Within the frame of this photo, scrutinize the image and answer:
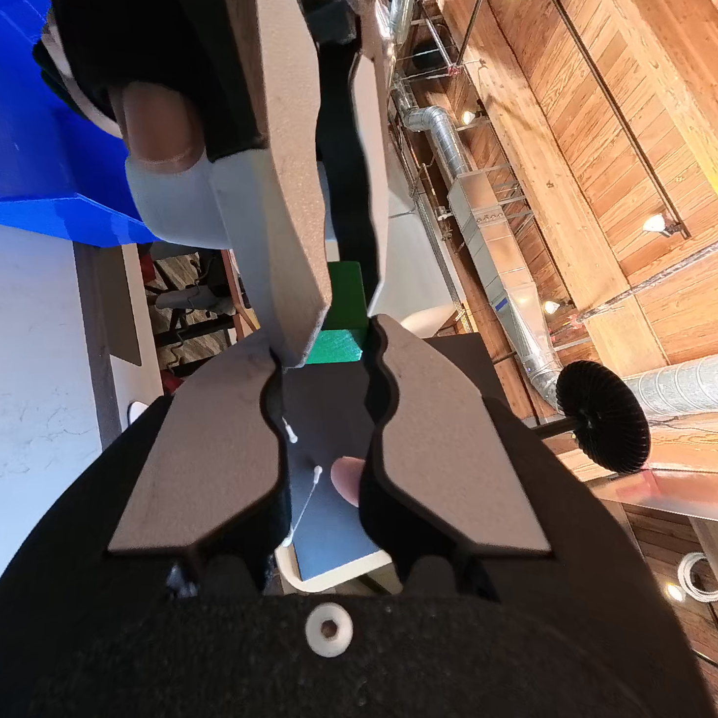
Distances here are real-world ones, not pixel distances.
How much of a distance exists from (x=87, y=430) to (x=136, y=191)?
1.261 feet

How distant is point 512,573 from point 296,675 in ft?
0.112

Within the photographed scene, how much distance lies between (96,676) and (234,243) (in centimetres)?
8.0

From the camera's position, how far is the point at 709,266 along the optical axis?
259.4 cm

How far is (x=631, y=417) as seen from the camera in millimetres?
1329

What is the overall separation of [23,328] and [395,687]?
1.411 feet

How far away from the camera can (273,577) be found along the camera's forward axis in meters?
0.871

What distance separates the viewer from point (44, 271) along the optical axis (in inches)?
15.21

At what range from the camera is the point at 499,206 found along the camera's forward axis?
3507 millimetres

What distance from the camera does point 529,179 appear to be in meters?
3.343

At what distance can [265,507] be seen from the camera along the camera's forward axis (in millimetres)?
69

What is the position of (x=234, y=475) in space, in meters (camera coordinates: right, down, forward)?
(-0.024, 0.022, 0.073)

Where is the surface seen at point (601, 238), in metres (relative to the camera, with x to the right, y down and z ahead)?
(1.871, -0.961, 3.257)

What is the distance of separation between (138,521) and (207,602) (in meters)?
0.022

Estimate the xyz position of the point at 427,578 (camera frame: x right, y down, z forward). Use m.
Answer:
(0.009, 0.032, 0.059)

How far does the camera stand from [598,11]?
9.105ft

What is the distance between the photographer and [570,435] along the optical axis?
3.871 metres
